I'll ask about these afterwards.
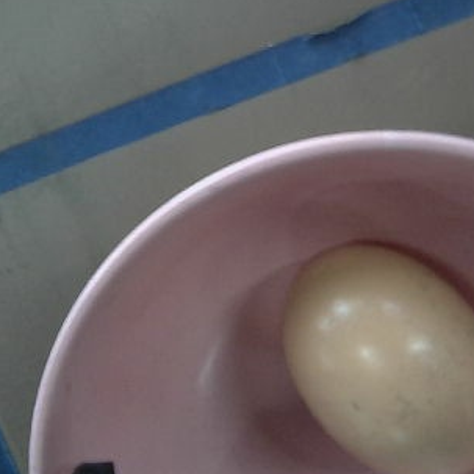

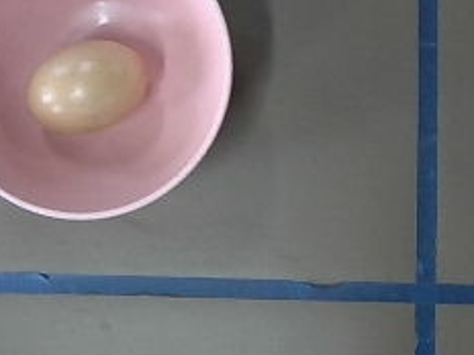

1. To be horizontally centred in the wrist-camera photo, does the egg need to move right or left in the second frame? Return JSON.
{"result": "right"}
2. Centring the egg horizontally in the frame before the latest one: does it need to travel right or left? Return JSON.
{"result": "left"}
